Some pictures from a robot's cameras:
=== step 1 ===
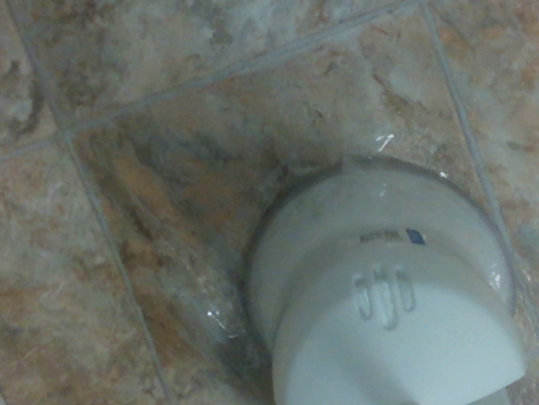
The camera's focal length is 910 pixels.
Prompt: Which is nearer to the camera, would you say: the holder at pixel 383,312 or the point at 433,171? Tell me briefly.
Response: Should be the holder at pixel 383,312.

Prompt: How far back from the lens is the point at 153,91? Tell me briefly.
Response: I'd estimate 43.9 cm.

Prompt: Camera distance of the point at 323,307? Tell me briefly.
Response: 31.4 cm, roughly.

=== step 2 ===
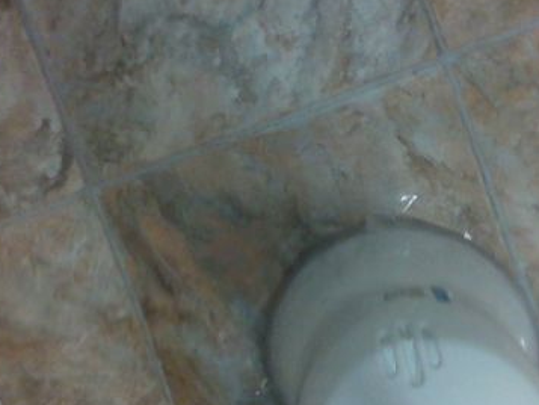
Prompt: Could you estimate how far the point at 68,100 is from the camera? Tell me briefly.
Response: I'd estimate 44.5 cm.

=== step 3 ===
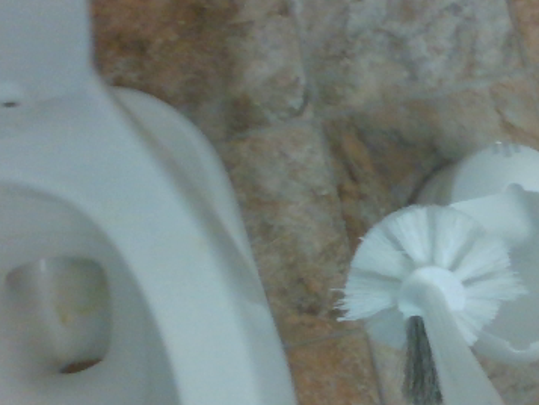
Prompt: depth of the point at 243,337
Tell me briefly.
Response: It's 42.8 cm away.

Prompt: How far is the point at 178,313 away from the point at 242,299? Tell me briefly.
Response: Close to 3.1 cm.

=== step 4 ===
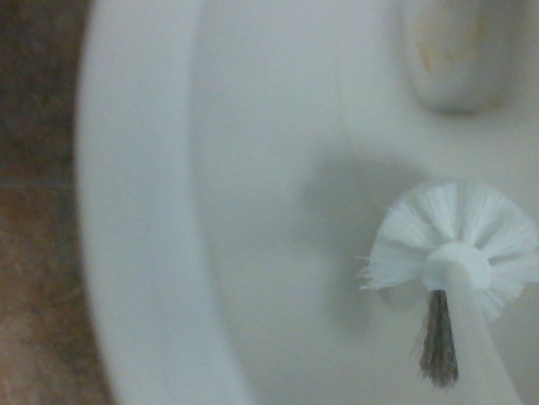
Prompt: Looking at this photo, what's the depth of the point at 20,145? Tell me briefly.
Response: 65.1 cm from the camera.

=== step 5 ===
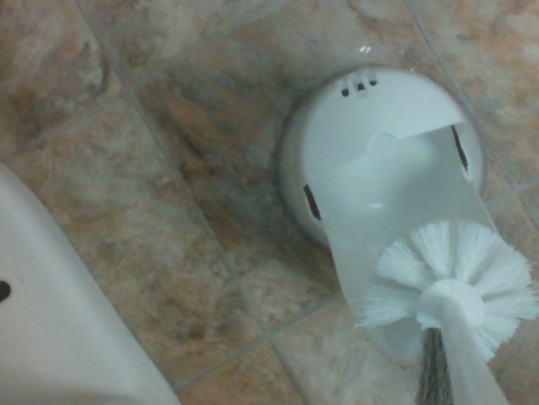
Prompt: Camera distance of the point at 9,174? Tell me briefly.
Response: Its depth is about 60.7 cm.

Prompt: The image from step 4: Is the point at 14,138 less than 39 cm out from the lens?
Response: No

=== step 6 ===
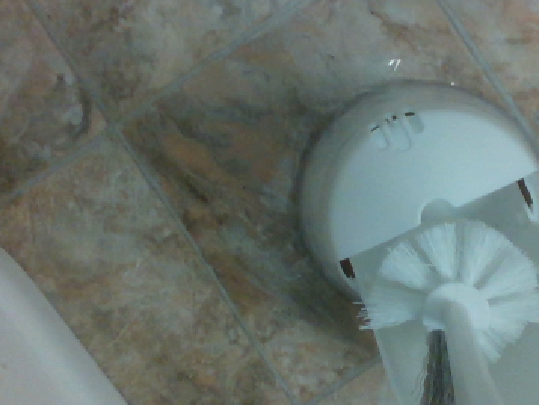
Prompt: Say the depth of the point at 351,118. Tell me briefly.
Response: Maybe 45.7 cm.

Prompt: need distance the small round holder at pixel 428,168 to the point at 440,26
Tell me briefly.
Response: About 17.3 cm.

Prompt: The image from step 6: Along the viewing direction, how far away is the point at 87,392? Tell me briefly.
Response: Maybe 49.9 cm.

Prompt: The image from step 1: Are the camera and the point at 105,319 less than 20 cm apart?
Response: No

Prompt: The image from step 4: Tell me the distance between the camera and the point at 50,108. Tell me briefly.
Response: 65.4 cm.

